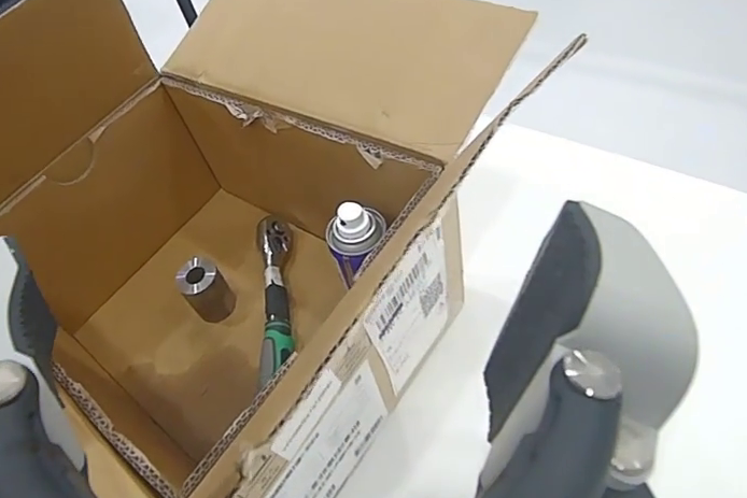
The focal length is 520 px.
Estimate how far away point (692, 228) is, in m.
0.408
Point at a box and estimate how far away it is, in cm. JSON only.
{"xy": [45, 130], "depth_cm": 42.1}
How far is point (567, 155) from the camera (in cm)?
48.7
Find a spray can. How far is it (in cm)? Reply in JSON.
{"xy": [356, 229], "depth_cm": 35.7}
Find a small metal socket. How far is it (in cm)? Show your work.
Pixel: (203, 284)
Endpoints: (186, 262), (227, 317)
Span in pixels = sqrt((227 - 186)**2 + (317 - 262)**2) = 69 px
Physical span ~ 5.9 cm
Distance = focal length * physical span / span in pixels = 520 * 5.9 / 69 = 44.5 cm
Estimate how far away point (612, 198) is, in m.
0.443
